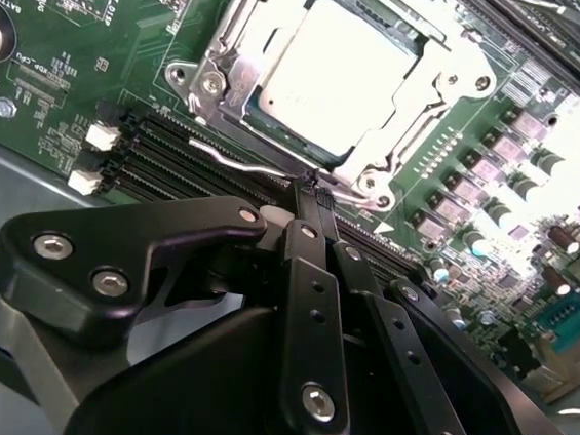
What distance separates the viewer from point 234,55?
5.44 inches

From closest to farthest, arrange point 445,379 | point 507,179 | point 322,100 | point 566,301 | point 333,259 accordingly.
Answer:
point 445,379
point 333,259
point 322,100
point 507,179
point 566,301

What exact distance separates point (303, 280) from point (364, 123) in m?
0.078

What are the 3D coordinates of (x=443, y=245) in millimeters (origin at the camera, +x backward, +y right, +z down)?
(-181, 68, 13)

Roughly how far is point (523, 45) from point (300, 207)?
9.4cm

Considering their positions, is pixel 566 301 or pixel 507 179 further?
pixel 566 301

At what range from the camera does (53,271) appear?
0.216ft

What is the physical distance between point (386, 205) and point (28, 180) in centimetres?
14.6

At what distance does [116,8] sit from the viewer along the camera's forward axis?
13.7 centimetres

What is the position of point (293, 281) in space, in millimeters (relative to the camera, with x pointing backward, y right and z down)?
(-91, 1, 14)

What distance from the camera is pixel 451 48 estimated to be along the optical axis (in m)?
0.140

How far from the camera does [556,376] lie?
18.5cm

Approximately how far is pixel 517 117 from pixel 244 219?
4.23 inches

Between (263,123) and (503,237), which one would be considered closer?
(263,123)

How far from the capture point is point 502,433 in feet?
0.269

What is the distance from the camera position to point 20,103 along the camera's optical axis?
0.151m

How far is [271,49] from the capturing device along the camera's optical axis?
136 millimetres
